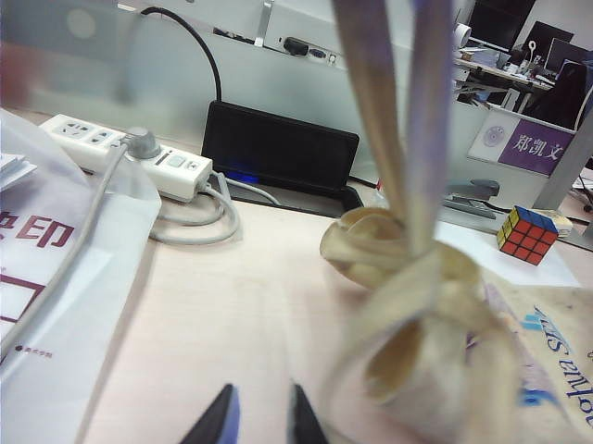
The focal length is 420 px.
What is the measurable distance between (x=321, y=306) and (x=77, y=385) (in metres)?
0.22

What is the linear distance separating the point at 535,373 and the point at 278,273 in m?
0.25

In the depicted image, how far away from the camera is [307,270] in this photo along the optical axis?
460 mm

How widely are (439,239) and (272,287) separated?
0.30 m

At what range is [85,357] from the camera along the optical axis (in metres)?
0.28

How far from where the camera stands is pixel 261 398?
0.31 meters

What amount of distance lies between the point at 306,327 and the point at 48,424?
0.677 feet

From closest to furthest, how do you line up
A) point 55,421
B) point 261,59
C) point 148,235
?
1. point 55,421
2. point 148,235
3. point 261,59

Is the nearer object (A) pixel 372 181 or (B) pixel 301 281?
(B) pixel 301 281

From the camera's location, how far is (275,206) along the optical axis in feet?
1.85

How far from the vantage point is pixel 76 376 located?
0.888ft

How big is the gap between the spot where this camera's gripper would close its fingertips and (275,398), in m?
0.24

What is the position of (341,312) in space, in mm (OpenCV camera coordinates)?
(36, 88, 416)

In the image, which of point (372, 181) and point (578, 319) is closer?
point (578, 319)

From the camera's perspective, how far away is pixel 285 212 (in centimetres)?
55.9

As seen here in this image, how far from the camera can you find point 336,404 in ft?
1.06

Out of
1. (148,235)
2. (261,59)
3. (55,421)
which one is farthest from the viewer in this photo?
(261,59)

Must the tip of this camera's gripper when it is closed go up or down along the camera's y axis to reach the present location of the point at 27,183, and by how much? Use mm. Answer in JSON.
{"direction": "up", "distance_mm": 74}

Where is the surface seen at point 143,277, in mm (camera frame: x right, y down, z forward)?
(-145, 49, 380)

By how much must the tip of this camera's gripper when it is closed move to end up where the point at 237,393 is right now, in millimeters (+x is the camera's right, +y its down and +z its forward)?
(-39, 86, 212)

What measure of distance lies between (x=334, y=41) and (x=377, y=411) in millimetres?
627

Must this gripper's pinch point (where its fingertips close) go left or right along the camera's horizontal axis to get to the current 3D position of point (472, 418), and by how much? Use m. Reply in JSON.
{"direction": "right", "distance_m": 0.117}

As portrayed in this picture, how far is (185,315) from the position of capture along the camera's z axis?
356mm

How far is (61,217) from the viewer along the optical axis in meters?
0.36

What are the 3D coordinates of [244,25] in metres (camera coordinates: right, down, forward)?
(-0.108, -0.355, 0.756)

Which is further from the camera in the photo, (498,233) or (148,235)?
(498,233)

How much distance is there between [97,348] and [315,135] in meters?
0.43
